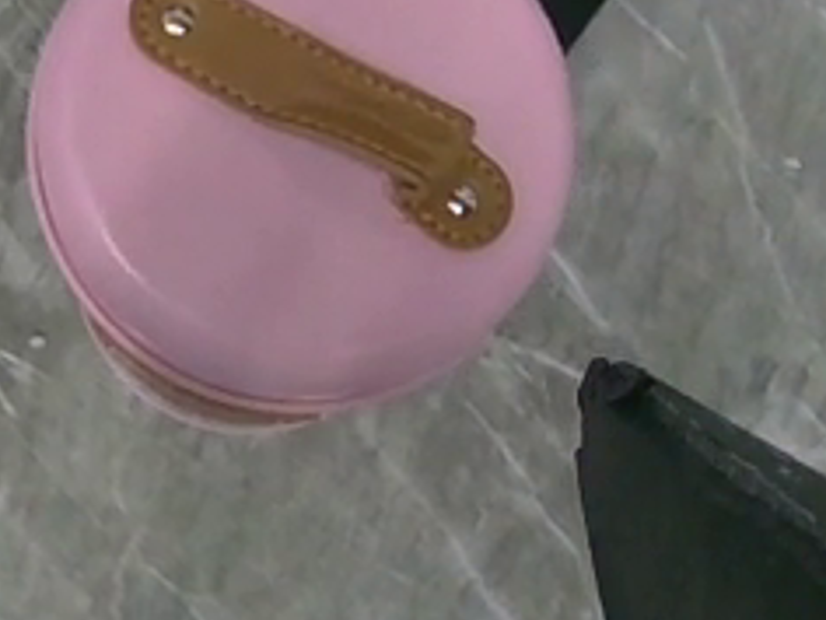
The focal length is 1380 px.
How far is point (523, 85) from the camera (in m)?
0.265
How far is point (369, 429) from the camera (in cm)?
41.2
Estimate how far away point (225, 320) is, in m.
0.249
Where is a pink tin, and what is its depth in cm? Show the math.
Position in the image: (299, 92)
Edges: (48, 224), (562, 52)
Size in pixels = √((562 − 48)² + (224 − 52)²) = 542 px
Real size ≈ 10.5 cm
Distance from the camera = focal length × real size / size in pixels = 1380 × 10.5 / 542 = 26.7 cm
